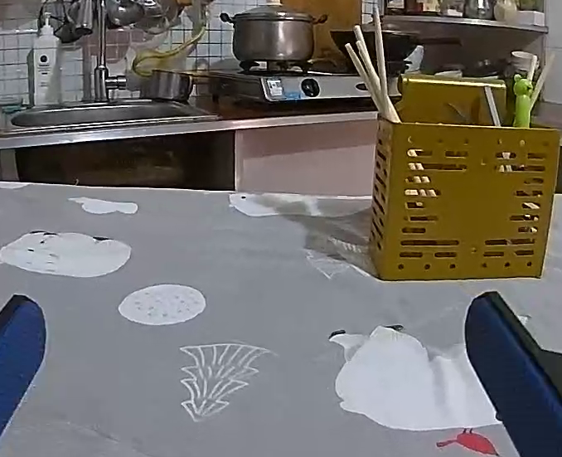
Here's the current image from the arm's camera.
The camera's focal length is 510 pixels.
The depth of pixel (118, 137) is 104.3 cm.
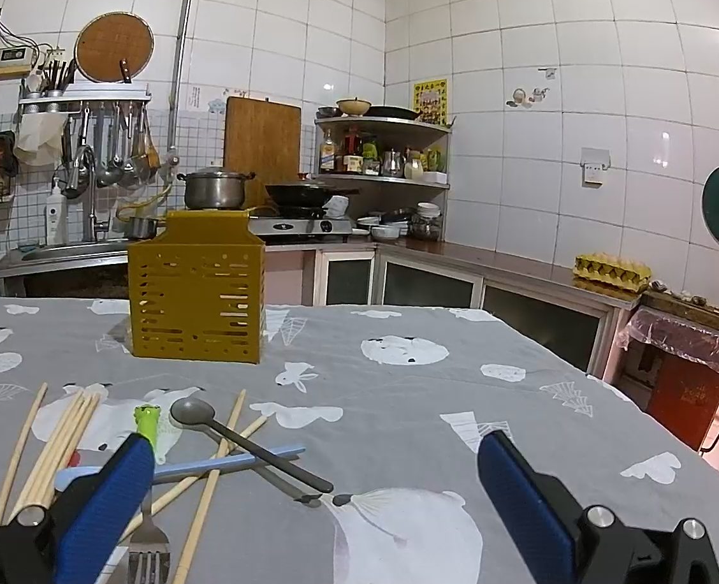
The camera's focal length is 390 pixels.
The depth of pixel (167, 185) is 157.4 cm.
